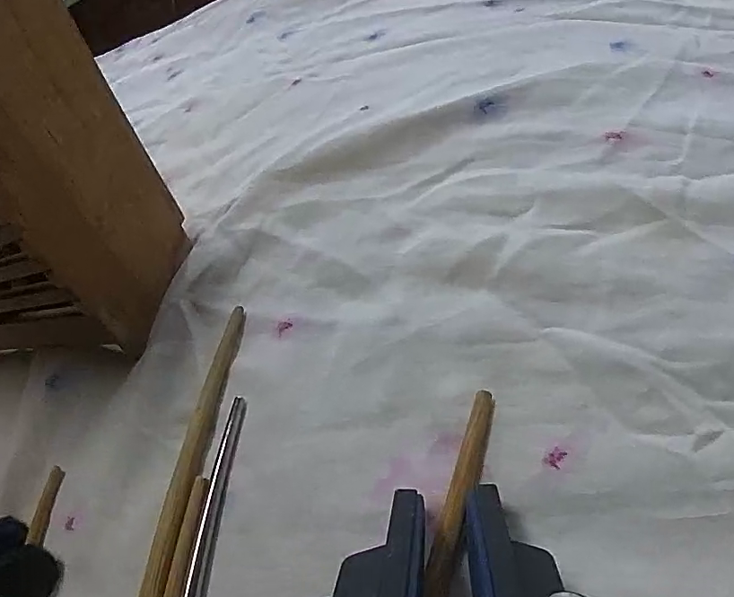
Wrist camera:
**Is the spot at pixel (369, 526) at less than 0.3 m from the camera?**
yes

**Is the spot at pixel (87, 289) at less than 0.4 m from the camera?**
yes

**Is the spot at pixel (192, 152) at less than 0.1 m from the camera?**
no

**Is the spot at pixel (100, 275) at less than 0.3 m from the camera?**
yes

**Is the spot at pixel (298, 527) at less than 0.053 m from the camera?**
no

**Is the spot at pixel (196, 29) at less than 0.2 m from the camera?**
no

